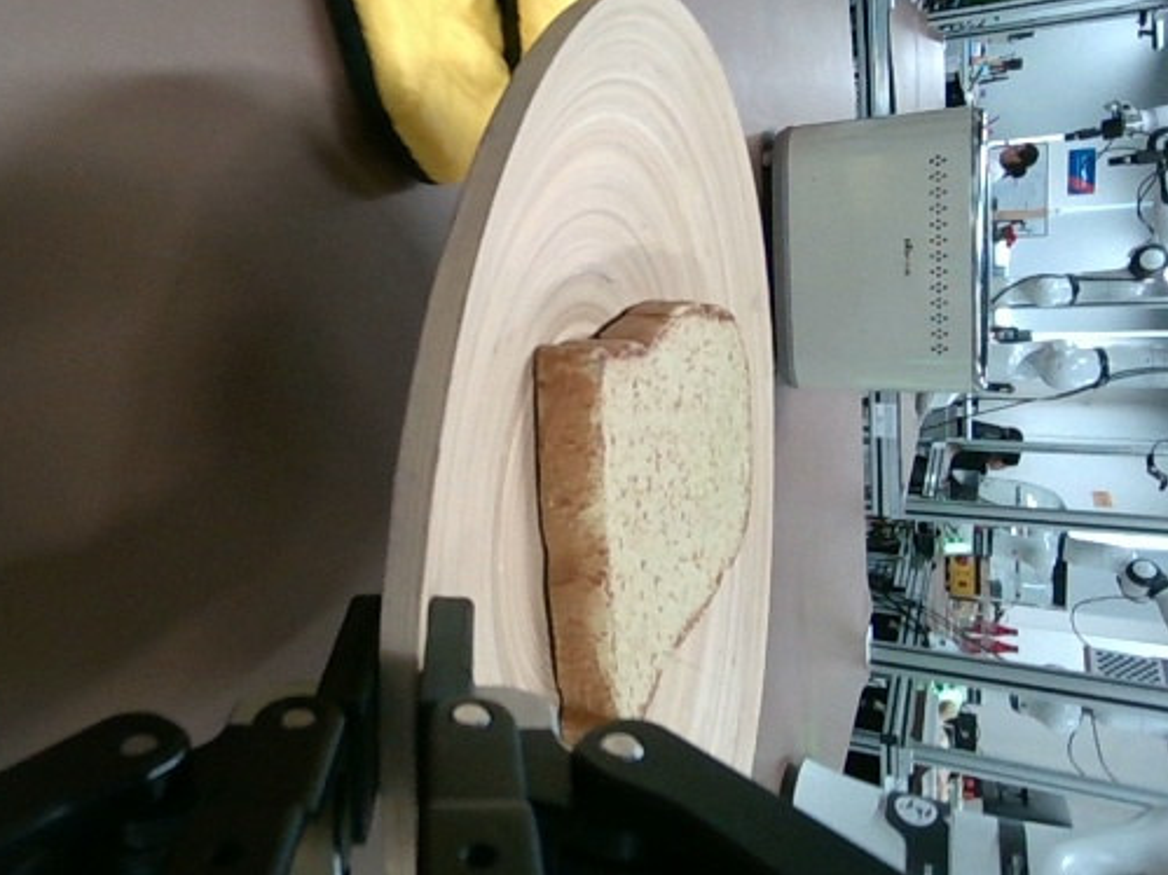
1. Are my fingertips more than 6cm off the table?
yes
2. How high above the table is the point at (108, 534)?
approx. 0.0cm
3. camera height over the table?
approx. 18.4cm
